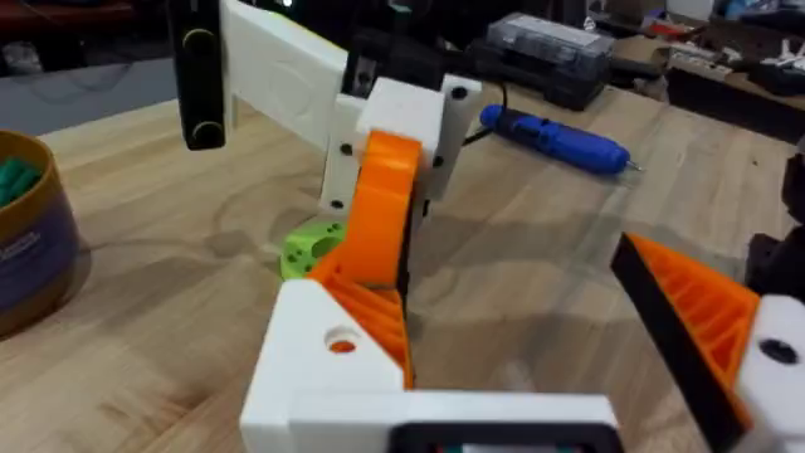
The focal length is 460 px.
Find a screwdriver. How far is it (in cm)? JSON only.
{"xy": [571, 145], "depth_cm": 60.0}
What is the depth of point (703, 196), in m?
0.60
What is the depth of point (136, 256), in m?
0.39
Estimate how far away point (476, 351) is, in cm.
35.3
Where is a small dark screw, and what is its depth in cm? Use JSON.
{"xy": [775, 347], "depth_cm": 11.1}
